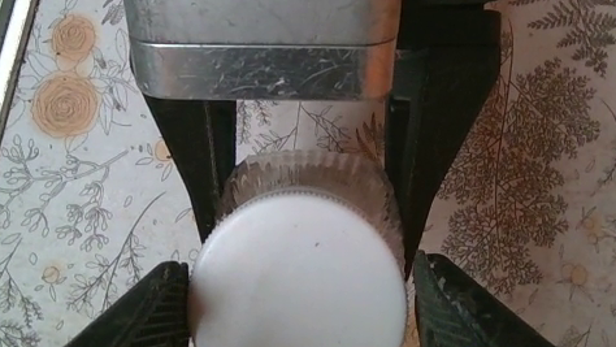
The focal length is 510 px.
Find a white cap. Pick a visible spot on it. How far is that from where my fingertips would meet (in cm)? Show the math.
Where the fingertips would meet: at (302, 280), depth ≈ 9.6 cm
White cap: at (299, 300), depth ≈ 8.9 cm
Ahead = object depth - fingertip depth = 8.9 - 9.6 = -0.7 cm
Right of the fingertips ≈ -0.1 cm
Down from the fingertips ≈ 0.1 cm
Distance = sqrt(ahead^2 + right^2 + down^2) = sqrt((-0.7)^2 + (-0.1)^2 + 0.1^2) = 0.7 cm
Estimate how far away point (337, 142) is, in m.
0.296
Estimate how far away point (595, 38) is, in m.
0.307
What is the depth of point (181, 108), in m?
0.137
